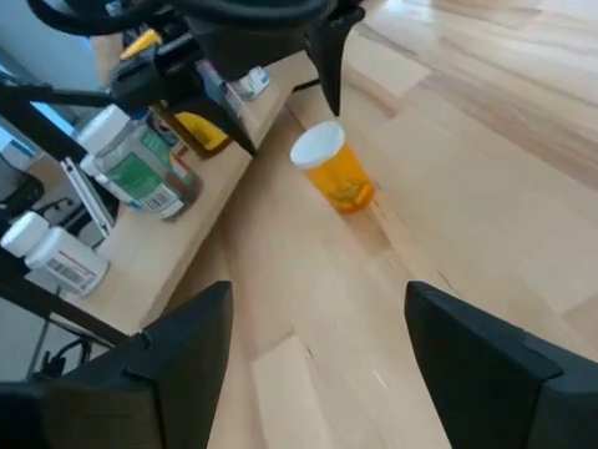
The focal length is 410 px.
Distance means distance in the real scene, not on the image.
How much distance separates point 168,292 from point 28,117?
440 millimetres

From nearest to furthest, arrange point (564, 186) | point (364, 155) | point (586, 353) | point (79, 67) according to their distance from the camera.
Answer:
1. point (586, 353)
2. point (564, 186)
3. point (364, 155)
4. point (79, 67)

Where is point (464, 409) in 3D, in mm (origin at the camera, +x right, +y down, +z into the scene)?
(33, 37, 80)

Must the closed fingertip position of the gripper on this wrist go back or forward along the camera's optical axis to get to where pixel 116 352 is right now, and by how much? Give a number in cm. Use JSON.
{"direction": "back", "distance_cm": 4.4}

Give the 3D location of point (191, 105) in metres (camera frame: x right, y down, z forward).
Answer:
(-0.070, -0.077, 0.259)

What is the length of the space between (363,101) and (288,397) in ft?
1.044

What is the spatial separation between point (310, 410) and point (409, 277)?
10.5 cm

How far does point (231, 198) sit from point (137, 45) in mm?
187

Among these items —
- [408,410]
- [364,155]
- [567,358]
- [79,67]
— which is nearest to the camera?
[567,358]

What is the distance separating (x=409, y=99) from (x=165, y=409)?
391mm

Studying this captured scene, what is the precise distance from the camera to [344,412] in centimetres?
23.3

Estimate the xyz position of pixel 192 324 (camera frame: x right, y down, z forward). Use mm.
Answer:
(-20, 19, 76)

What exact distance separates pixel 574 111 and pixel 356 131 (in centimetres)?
18.9

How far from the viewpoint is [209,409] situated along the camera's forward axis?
0.084 m

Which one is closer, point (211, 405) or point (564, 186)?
point (211, 405)

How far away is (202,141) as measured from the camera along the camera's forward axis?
0.450 meters

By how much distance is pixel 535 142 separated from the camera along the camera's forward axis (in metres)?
0.279

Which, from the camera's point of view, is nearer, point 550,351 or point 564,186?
point 550,351

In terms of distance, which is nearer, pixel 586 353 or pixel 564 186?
pixel 586 353

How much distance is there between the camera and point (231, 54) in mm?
202

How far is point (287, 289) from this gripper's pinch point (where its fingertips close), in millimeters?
219

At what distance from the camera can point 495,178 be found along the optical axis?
0.917 feet

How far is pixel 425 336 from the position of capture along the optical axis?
0.315 feet

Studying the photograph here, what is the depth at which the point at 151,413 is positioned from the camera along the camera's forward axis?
5.5cm

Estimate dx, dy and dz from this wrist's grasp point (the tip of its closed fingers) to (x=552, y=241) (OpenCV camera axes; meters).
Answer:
(0.135, -0.010, 0.120)

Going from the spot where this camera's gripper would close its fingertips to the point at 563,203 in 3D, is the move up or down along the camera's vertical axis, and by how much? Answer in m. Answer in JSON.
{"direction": "up", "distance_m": 0.031}

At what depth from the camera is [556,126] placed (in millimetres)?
278
